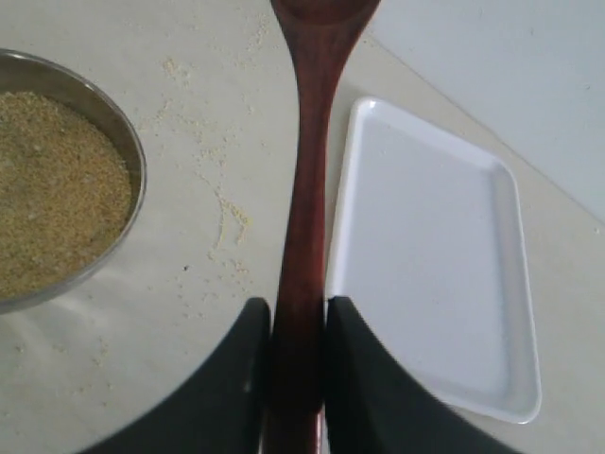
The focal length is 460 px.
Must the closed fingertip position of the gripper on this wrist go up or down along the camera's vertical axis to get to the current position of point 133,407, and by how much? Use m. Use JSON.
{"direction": "down", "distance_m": 0.076}

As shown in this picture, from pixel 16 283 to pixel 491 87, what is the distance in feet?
1.521

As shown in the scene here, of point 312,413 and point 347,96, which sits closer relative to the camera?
point 312,413

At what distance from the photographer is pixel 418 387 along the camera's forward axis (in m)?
0.078

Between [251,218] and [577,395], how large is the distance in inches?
12.58

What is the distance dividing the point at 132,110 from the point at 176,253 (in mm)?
115

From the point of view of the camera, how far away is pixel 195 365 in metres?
0.277

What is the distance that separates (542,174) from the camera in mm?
542

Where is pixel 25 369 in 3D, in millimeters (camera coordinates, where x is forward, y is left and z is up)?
(240, 140, -83)

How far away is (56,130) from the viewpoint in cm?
26.2

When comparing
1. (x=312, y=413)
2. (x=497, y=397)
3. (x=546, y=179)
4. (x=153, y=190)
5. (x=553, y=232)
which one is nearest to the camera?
(x=312, y=413)

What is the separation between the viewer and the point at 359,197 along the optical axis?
0.397 metres

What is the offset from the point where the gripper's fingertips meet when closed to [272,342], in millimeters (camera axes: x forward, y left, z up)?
(-20, 5, 3)

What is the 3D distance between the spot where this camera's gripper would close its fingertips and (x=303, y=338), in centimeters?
2.0

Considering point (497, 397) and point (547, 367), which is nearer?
point (497, 397)

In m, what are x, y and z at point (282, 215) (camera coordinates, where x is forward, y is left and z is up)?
(0.355, 0.014, -0.006)

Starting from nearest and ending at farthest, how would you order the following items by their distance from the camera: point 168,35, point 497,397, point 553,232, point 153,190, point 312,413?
1. point 312,413
2. point 153,190
3. point 497,397
4. point 168,35
5. point 553,232

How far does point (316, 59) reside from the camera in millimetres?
127

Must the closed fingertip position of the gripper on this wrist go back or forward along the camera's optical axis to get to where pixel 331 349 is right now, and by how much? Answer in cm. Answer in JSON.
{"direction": "back", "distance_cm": 2.2}

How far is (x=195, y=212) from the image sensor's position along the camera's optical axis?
0.324 meters

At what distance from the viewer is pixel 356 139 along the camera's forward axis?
1.394 feet

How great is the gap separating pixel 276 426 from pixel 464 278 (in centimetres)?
34.7

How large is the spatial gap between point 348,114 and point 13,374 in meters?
0.329

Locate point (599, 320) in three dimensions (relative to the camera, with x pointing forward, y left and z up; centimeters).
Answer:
(46.5, -29.6, -11.2)

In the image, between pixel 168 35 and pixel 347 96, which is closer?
pixel 168 35

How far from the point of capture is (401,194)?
42.3 centimetres

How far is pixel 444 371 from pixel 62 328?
0.263 m
